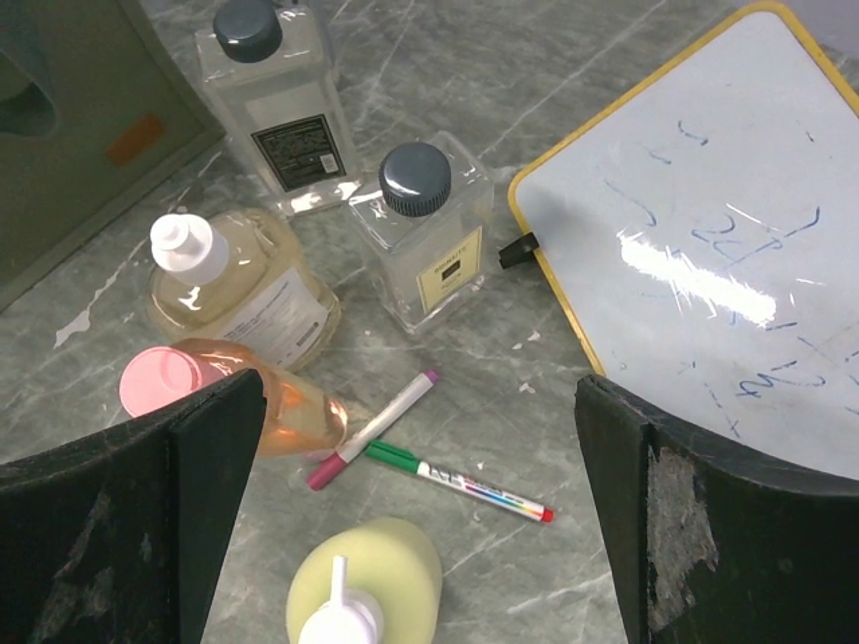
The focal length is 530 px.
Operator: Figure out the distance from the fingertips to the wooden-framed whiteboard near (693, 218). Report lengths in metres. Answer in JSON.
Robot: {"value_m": 0.274}
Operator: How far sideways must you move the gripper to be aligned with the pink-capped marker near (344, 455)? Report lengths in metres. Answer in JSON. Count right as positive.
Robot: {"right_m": -0.067}
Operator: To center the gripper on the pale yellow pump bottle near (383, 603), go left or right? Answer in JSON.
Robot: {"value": "left"}
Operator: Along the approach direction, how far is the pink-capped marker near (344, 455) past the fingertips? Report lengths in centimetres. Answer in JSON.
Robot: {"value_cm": 8.5}
